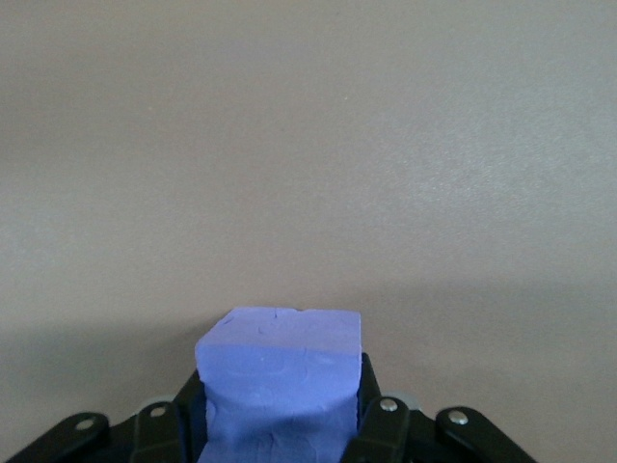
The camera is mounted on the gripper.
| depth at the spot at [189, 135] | 19.8 cm |
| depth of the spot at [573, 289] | 19.3 cm |
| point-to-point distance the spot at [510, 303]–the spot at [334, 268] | 9.2 cm |
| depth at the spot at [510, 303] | 19.1 cm |
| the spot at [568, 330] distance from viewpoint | 19.1 cm |
